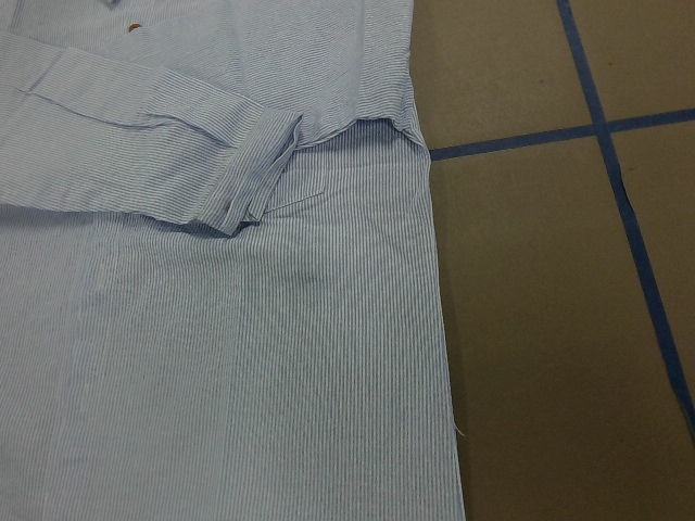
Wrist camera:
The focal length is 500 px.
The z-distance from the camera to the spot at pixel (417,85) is 422 mm.
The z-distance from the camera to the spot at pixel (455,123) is 403 mm.
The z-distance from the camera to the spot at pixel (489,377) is 336 mm.
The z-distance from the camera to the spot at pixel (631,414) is 316 mm.
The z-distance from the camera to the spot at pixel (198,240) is 397 mm.
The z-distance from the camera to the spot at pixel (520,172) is 380 mm.
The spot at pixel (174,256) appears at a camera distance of 397 mm.
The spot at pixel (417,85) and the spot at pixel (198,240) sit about 222 mm from each other.
